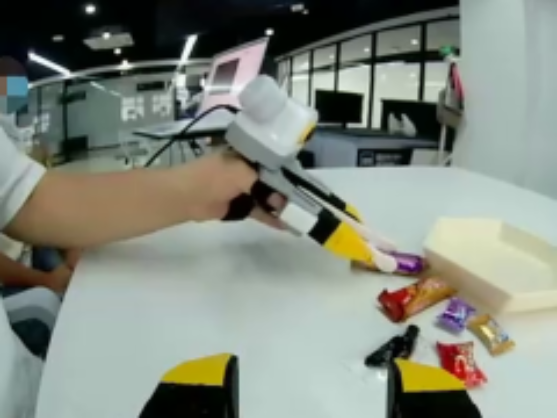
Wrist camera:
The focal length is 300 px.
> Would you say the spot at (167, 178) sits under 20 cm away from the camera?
no
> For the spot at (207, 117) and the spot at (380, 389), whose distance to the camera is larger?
I think the spot at (207, 117).
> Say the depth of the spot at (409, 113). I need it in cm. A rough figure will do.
That's 274 cm.
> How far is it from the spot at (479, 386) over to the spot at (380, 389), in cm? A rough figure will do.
About 7 cm, straight-line.
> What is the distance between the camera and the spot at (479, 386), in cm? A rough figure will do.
Somewhere near 14 cm.
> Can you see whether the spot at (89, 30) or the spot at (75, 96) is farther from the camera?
the spot at (75, 96)
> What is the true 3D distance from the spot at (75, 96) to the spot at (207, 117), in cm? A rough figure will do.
Straight line: 546 cm.
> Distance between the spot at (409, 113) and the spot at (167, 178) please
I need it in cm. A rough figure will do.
About 300 cm.
